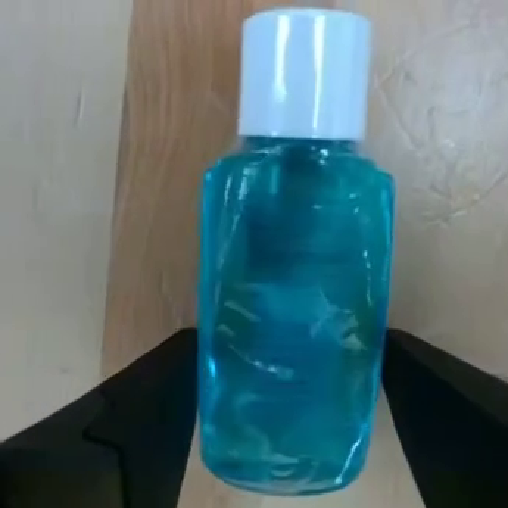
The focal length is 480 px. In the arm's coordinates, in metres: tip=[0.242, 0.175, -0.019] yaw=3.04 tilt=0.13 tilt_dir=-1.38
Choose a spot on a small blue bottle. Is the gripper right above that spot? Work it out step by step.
Small blue bottle: pixel (290, 295)
Spot straight below the gripper: (293, 347)
Gap right in the image ≈ -0.003 m
Gap up in the image ≈ 0.020 m
Image right, in the arm's axes = (cos(yaw), sin(yaw)) = (cos(3.04), sin(3.04)) = (-0.995, 0.101)
Image up, in the arm's axes = (-sin(yaw), cos(yaw)) = (-0.101, -0.995)
Move = gap right * image right + gap up * image up = -0.003 * (-0.995, 0.101) + 0.020 * (-0.101, -0.995) = (0.001, -0.020) m
Target = tip + move = (0.242, 0.175) + (0.001, -0.020) = (0.243, 0.155) m
Length of the move = sqrt(0.001^2 + (-0.020)^2) = 0.02002 m
Lined up (within 0.02 m)? 0.02002 >= 0.02, so no
